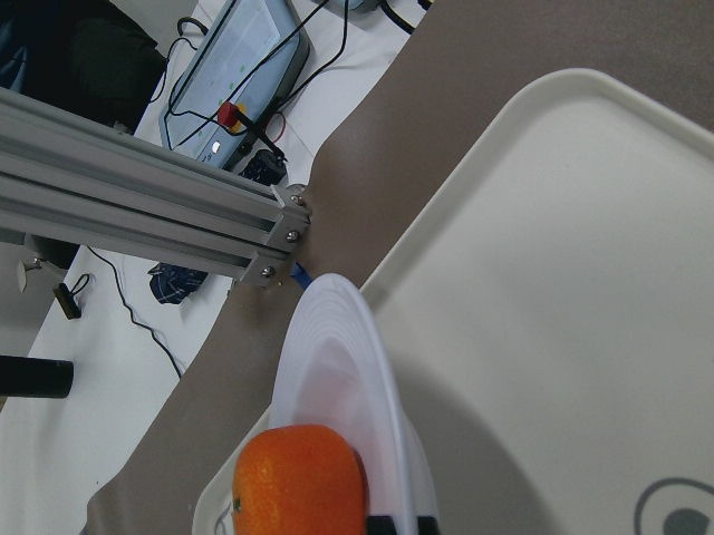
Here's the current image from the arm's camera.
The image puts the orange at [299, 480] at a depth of 0.177m.
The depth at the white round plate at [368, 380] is 0.180m.
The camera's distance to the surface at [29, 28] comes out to 1.078m.
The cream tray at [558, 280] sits 0.222m from the camera.
